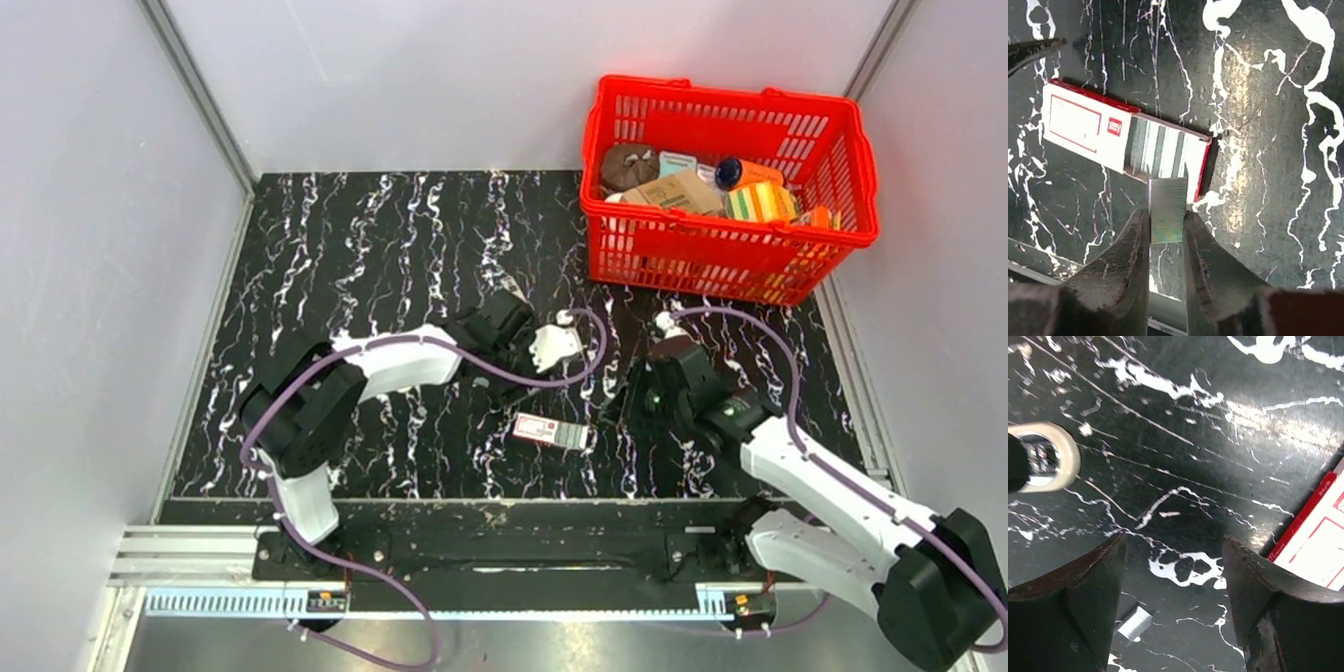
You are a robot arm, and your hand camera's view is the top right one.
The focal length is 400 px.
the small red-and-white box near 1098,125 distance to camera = 24 cm
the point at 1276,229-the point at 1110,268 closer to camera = the point at 1110,268
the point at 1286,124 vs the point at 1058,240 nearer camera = the point at 1286,124
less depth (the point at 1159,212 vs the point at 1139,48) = the point at 1159,212
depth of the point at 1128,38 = 23 cm
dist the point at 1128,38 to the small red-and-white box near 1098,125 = 5 cm
